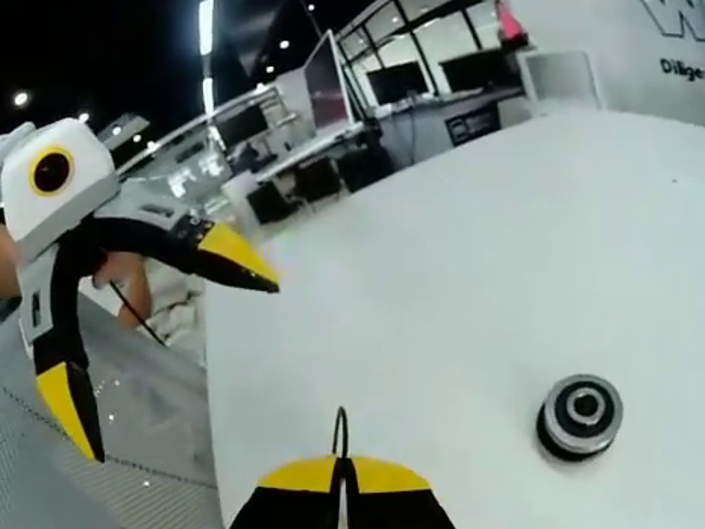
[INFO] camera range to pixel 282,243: 20.3 inches
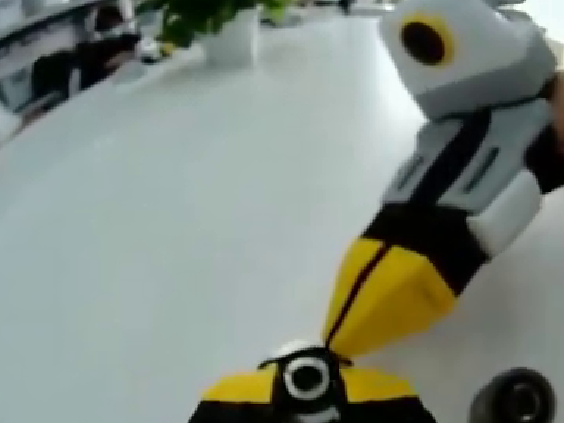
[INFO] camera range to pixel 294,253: 7.9 inches
